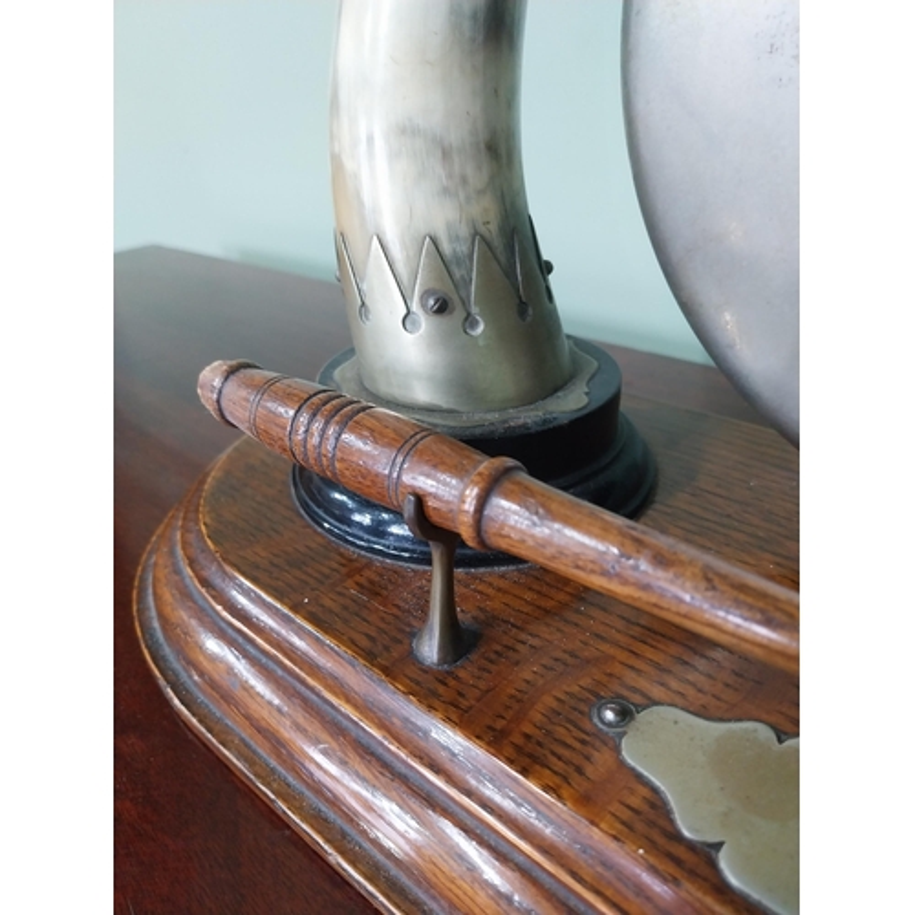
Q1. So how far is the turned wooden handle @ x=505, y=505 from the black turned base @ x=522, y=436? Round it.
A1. 7 centimeters

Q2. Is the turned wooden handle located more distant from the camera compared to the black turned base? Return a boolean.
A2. false

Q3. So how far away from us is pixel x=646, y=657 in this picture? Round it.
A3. 30 centimeters

